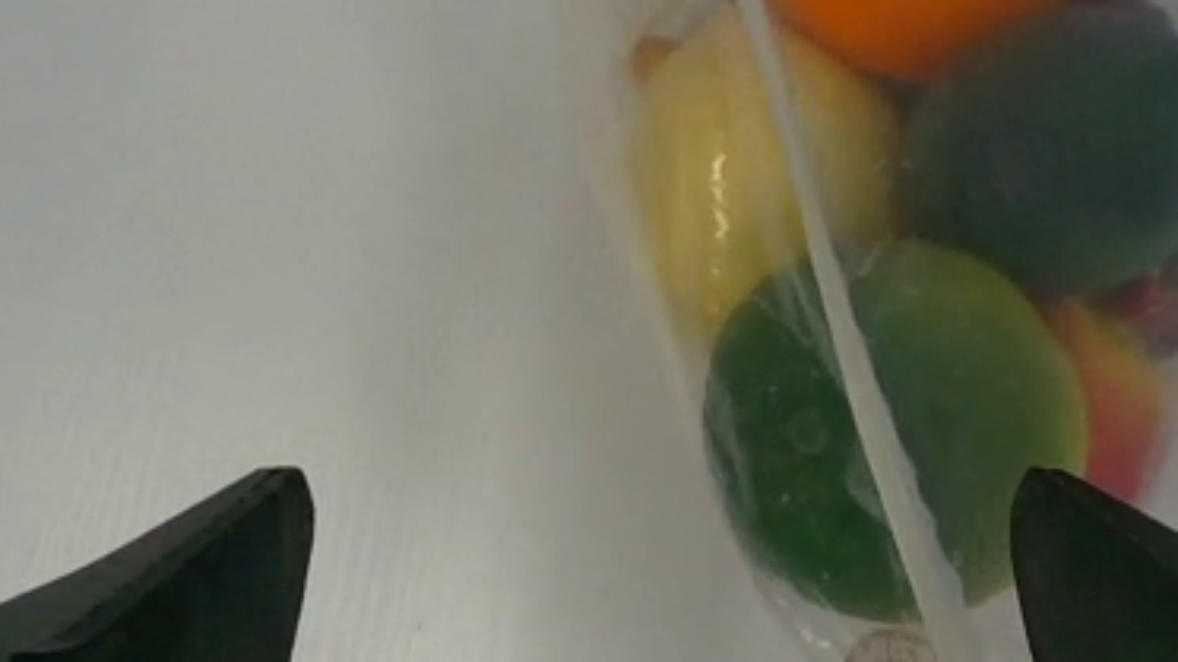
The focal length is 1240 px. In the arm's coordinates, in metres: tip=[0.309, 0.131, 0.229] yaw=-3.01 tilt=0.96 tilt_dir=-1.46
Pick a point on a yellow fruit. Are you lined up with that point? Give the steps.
Yellow fruit: pixel (707, 150)
Where the gripper would land if it went straight down: (646, 475)
Gap right in the picture ~ 0.013 m
Gap up in the picture ~ 0.071 m
Picture right, in the arm's axes = (cos(yaw), sin(yaw)) = (cos(-3.01), sin(-3.01)) = (-0.991, -0.131)
Picture up, in the arm's axes = (-sin(yaw), cos(yaw)) = (0.131, -0.991)
Move = gap right * picture right + gap up * picture up = 0.013 * (-0.991, -0.131) + 0.071 * (0.131, -0.991) = (-0.004, -0.072) m
Target = tip + move = (0.309, 0.131) + (-0.004, -0.072) = (0.305, 0.059) m
Distance to move = sqrt((-0.004)**2 + (-0.072)**2) = 0.072 m
Lined up (within 0.02 m)? 0.072 >= 0.02, so no
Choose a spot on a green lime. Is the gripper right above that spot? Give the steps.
Green lime: pixel (897, 407)
Where the gripper would land if it went straight down: (646, 475)
Gap right in the picture ~ 0.043 m
Gap up in the picture ~ 0.013 m
Picture right, in the arm's axes = (cos(yaw), sin(yaw)) = (cos(-3.01), sin(-3.01)) = (-0.991, -0.131)
Picture up, in the arm's axes = (-sin(yaw), cos(yaw)) = (0.131, -0.991)
Move = gap right * picture right + gap up * picture up = 0.043 * (-0.991, -0.131) + 0.013 * (0.131, -0.991) = (-0.041, -0.019) m
Target = tip + move = (0.309, 0.131) + (-0.041, -0.019) = (0.268, 0.112) m
Distance to move = sqrt((-0.041)**2 + (-0.019)**2) = 0.045 m
Lined up (within 0.02 m)? 0.045 >= 0.02, so no
